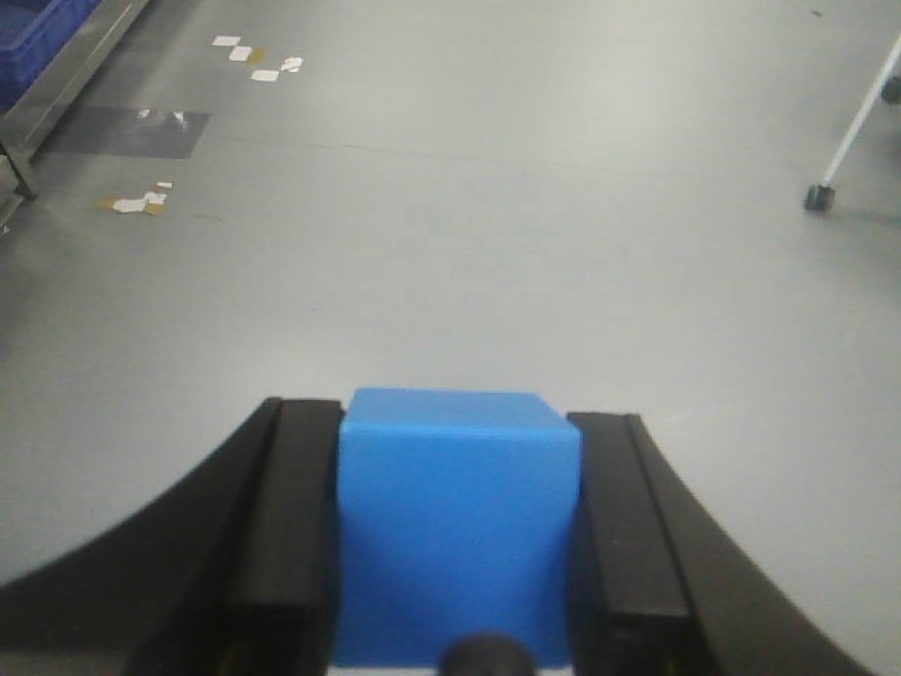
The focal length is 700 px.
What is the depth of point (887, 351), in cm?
127.9
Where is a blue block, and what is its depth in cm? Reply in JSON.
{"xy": [458, 523], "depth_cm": 9.4}
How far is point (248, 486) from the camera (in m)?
0.09
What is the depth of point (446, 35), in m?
2.67
